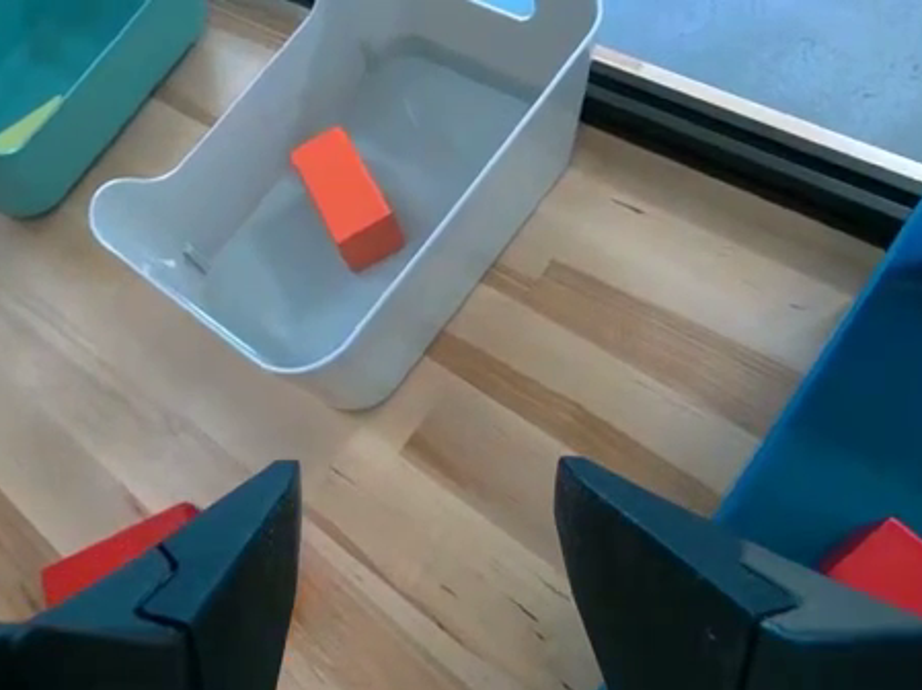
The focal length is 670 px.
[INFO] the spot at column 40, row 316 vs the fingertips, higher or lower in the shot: higher
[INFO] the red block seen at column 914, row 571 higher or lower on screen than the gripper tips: lower
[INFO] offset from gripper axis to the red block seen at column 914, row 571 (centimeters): right by 16.0; down by 7.6
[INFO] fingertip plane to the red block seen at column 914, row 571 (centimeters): 7.6
